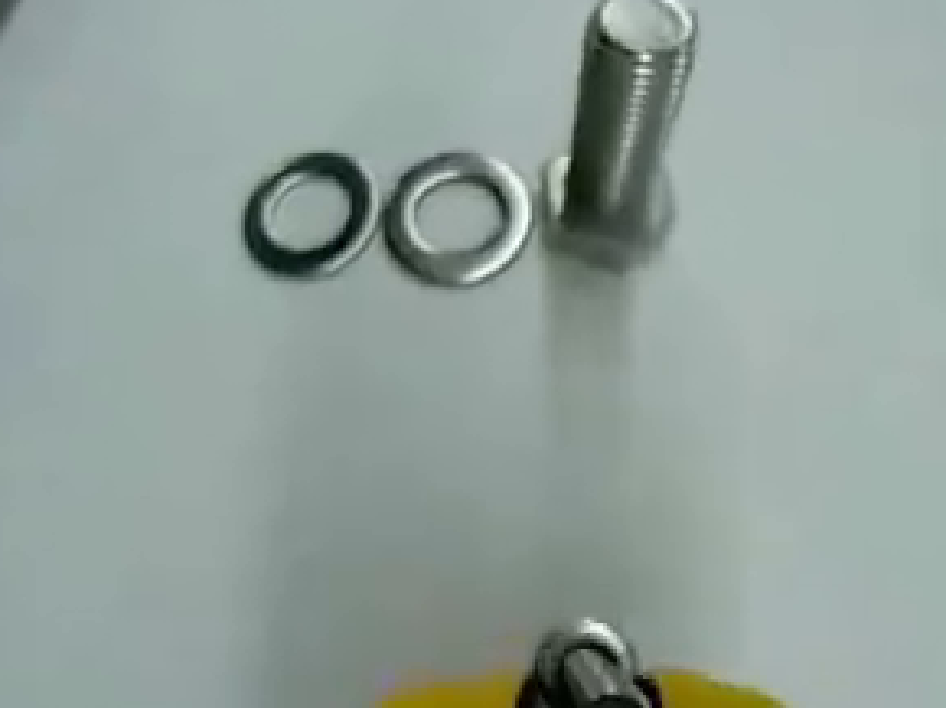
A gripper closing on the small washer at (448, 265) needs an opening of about 3.5 cm.
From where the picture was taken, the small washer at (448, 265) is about 15.6 cm away.
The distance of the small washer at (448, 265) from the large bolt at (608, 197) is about 4.1 cm.
